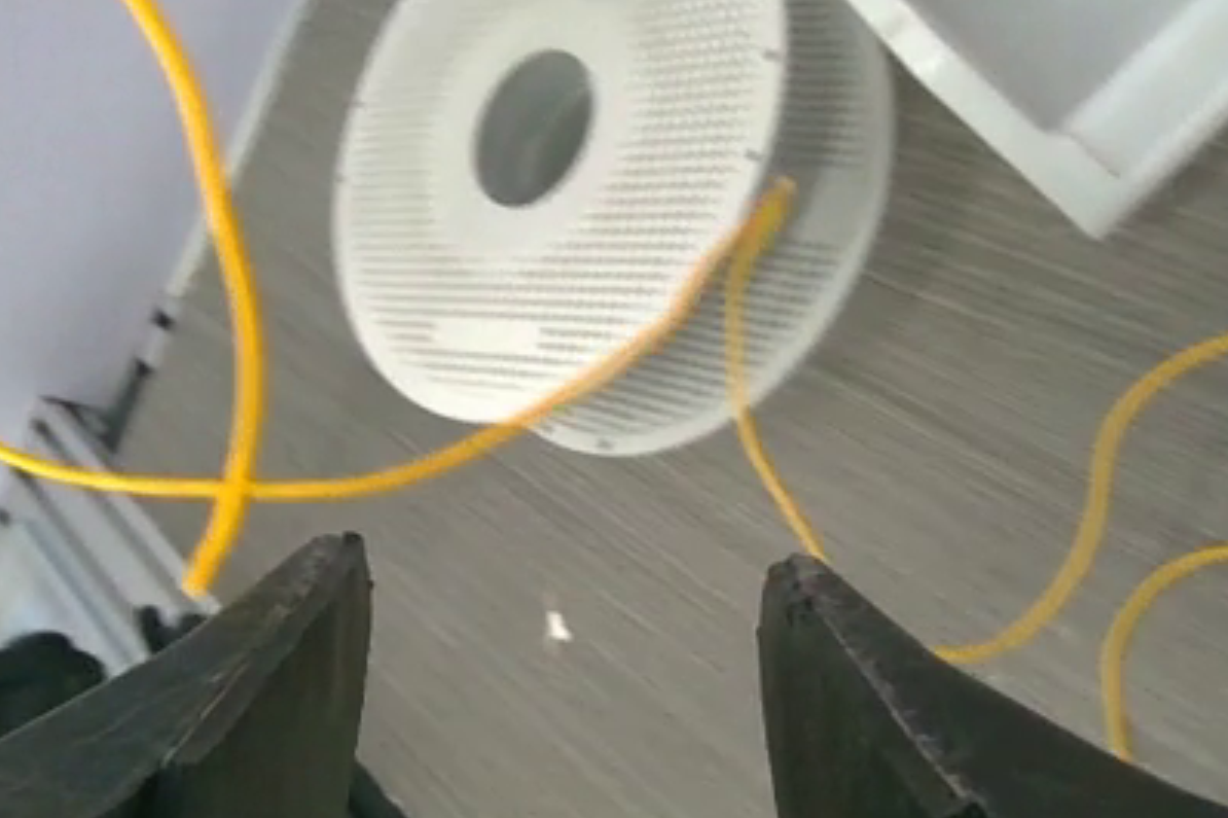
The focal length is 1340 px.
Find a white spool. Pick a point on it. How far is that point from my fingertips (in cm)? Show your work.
Where the fingertips would meet: at (558, 583), depth ≈ 14.9 cm
White spool: at (624, 66), depth ≈ 42.0 cm
Forward = object depth - fingertip depth = 42.0 - 14.9 = 27.1 cm
Right of the fingertips ≈ 1.5 cm
Down from the fingertips ≈ -12.9 cm
Straight-line distance = √(forward² + right² + down²) = √(27.1² + 1.5² + (-12.9)²) = 30.1 cm
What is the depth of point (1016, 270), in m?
0.391
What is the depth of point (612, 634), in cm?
46.6
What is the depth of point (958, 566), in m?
0.386
